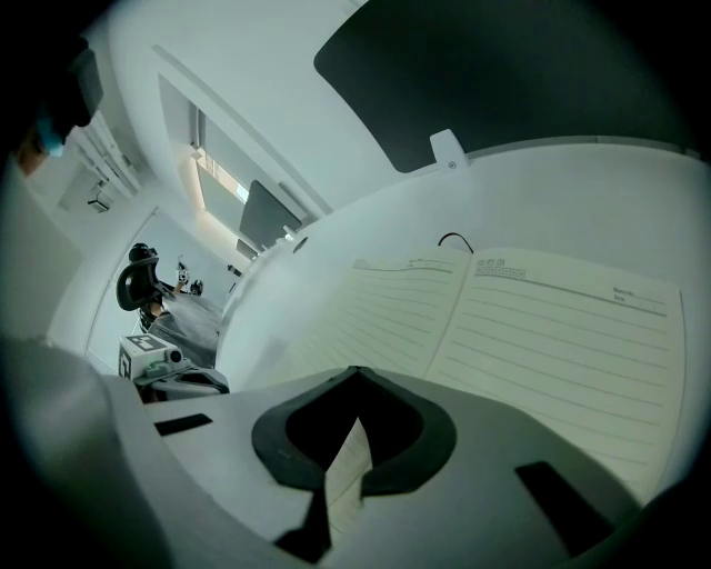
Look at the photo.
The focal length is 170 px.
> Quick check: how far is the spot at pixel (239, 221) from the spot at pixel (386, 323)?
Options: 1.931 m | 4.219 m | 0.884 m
1.931 m
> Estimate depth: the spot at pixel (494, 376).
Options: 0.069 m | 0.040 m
0.069 m
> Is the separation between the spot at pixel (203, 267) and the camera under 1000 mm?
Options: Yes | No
No
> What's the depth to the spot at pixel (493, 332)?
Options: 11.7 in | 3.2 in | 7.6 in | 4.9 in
3.2 in
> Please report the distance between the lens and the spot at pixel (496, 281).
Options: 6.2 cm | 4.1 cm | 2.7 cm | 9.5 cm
9.5 cm
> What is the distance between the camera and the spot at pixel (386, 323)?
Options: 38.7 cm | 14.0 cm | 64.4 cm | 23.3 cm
14.0 cm
